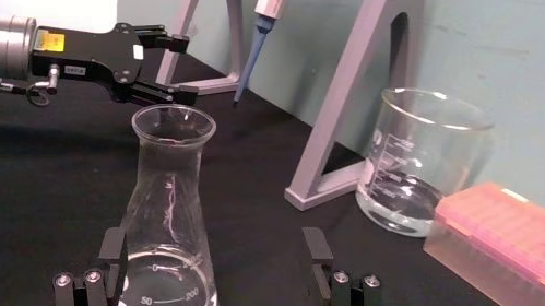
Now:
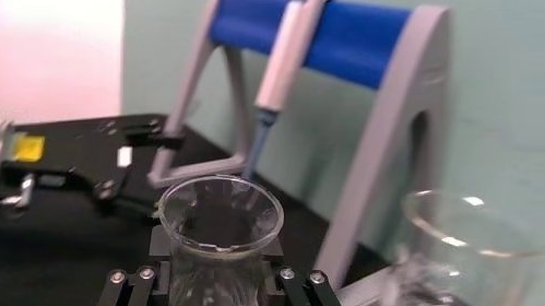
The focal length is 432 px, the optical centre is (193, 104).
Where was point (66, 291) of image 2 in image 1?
[85, 174]
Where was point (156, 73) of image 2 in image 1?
[152, 2]
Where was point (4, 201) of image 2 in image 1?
[36, 84]
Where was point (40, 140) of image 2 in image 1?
[62, 36]
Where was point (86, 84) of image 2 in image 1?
[82, 15]
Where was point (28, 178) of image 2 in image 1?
[54, 67]
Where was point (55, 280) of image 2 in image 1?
[74, 166]
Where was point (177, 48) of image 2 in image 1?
out of view
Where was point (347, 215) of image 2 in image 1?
[333, 104]
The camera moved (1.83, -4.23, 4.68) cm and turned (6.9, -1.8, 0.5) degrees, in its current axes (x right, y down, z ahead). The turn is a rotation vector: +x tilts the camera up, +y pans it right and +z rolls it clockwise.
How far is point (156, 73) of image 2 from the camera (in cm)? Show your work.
Match in image 1: (152, 2)
Lens distortion: small
Corrected for the turn = (152, 2) rotated by (-6.9, 1.8, -0.5) degrees = (166, 56)
Disparity in y = 56 − 73 = -17 px
Pixels from centre = 56 − 104 = -48 px
Depth = (focal length × move down − pixels from centre × move ahead) ÷ disparity = (432 × (-4.23) − (-48) × 4.68) ÷ (-17) = (-1827.36 − (-224.64)) ÷ (-17) = -1602.72 ÷ (-17) = 94.3 cm
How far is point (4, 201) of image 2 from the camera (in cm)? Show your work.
Match in image 1: (36, 84)
Lens distortion: small
Corrected for the turn = (36, 84) rotated by (-6.9, 1.8, -0.5) degrees = (51, 137)
Disparity in y = 137 − 201 = -64 px
Pixels from centre = 137 − 104 = 33 px
Depth = (focal length × move down − pixels from centre × move ahead) ÷ disparity = (432 × (-4.23) − 33 × 4.68) ÷ (-64) = (-1827.36 − 154.44) ÷ (-64) = -1981.8 ÷ (-64) = 31.0 cm
